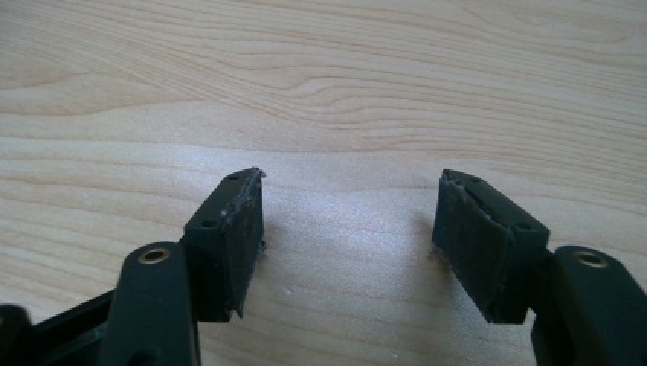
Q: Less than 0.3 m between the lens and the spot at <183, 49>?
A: Yes.
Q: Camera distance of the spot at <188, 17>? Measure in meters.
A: 0.161 m.
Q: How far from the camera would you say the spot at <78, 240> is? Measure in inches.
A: 4.2 in.
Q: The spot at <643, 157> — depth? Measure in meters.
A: 0.123 m.
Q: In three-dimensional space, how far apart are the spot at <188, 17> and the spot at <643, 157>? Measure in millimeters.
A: 202 mm.
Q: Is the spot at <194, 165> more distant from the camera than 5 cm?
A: Yes.
